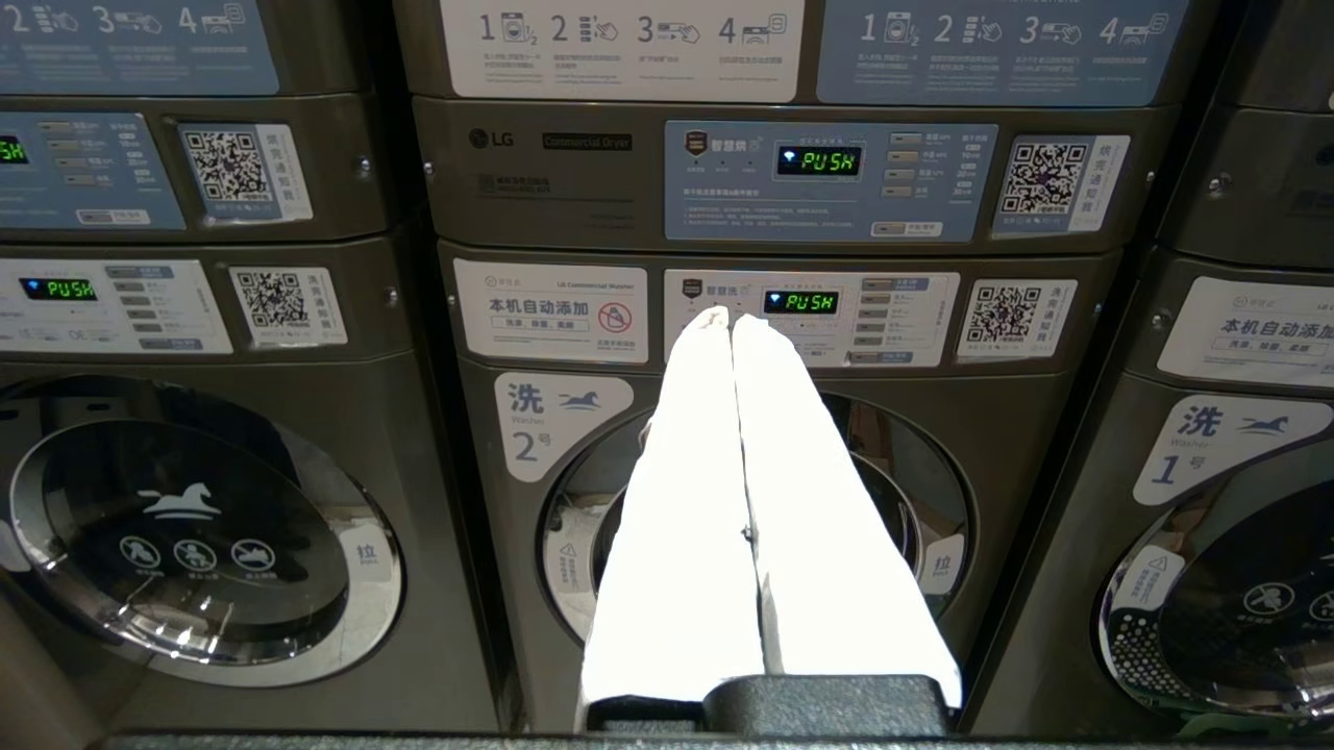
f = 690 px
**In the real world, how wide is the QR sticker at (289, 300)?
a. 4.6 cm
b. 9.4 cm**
b

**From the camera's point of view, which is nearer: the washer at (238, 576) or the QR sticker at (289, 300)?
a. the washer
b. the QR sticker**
b

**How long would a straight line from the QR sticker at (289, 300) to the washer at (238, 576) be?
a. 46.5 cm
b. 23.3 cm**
a

